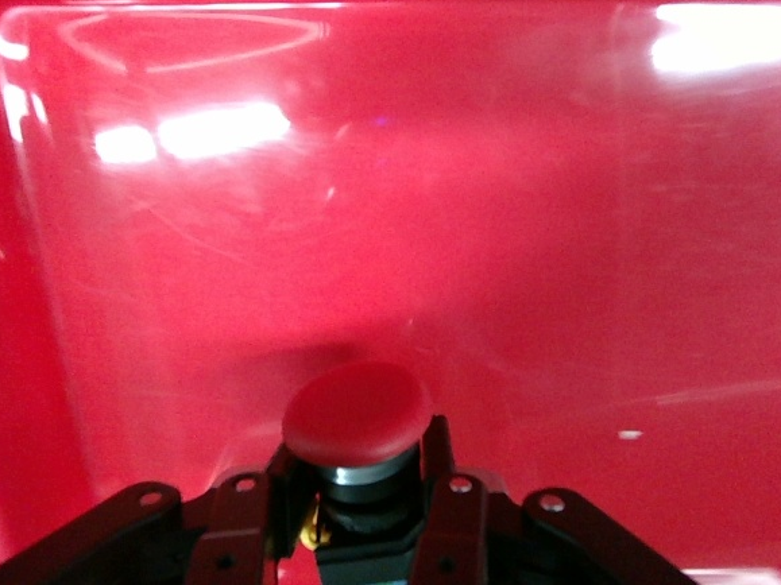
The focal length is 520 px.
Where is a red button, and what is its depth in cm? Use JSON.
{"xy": [360, 413], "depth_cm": 13.0}
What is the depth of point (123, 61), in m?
0.140
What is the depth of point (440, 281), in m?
0.160
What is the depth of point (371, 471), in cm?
12.5
